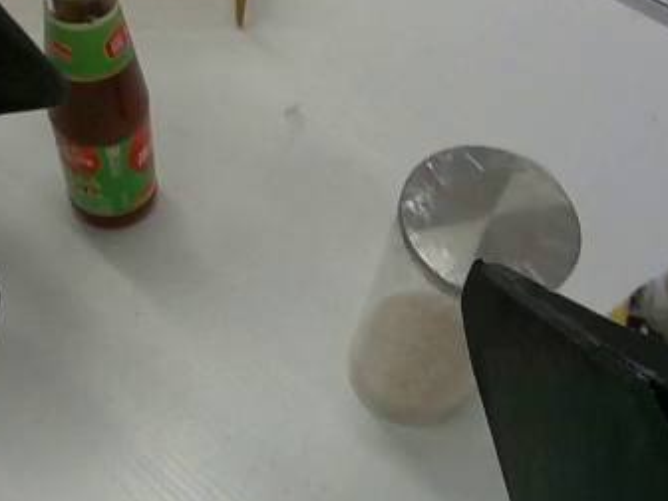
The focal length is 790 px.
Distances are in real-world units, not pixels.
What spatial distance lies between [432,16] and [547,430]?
499 mm

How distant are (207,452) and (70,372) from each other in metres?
0.08

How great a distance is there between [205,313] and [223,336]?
0.02 meters

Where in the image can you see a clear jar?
(414, 338)

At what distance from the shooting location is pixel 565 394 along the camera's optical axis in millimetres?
110

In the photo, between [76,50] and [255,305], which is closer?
[76,50]

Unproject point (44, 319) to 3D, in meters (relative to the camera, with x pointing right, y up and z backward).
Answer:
(-0.157, -0.038, -0.416)

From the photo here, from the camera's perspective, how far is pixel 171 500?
15.01 inches

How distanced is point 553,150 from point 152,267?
0.878 feet

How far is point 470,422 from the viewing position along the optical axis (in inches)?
16.69

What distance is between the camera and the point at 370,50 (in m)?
0.55

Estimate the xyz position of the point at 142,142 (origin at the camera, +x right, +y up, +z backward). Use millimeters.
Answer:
(-101, 57, -402)

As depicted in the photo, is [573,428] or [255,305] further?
[255,305]

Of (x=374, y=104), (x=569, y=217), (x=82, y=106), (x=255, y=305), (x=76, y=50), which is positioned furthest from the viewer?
(x=374, y=104)

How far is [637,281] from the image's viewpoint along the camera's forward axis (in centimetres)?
48.0

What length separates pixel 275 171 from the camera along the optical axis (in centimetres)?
48.5

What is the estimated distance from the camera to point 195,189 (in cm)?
47.0

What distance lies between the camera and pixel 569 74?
55.9 cm
